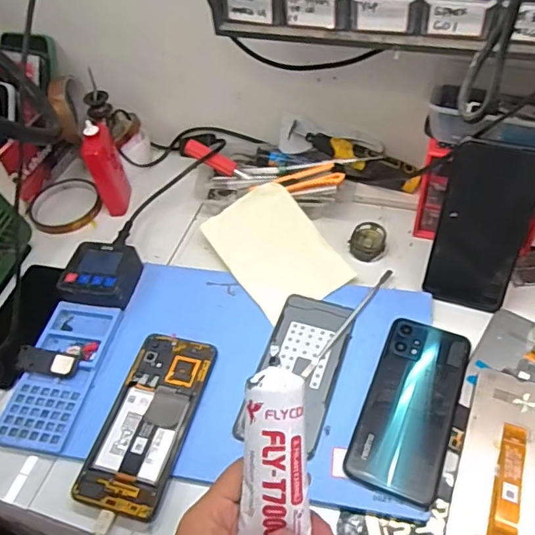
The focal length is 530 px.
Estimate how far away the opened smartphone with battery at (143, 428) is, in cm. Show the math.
Endpoints: (180, 338), (109, 510)
Real span ≈ 16.6 cm
Span in the image = √((180 - 109)² + (510 - 338)²) = 186 px
Depth = focal length × real span / span in the image = 530 × 16.6 / 186 = 47.3 cm
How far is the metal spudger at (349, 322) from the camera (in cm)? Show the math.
Endpoints: (390, 269), (303, 378)
Real span ≈ 13.8 cm
Span in the image = √((390 - 303)² + (378 - 269)²) = 139 px
Depth = focal length × real span / span in the image = 530 × 13.8 / 139 = 52.6 cm
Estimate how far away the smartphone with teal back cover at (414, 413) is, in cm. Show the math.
Endpoints: (437, 329), (385, 492)
Real span ≈ 14.9 cm
Span in the image = √((437 - 385)² + (492 - 329)²) = 171 px
Depth = focal length × real span / span in the image = 530 × 14.9 / 171 = 46.2 cm
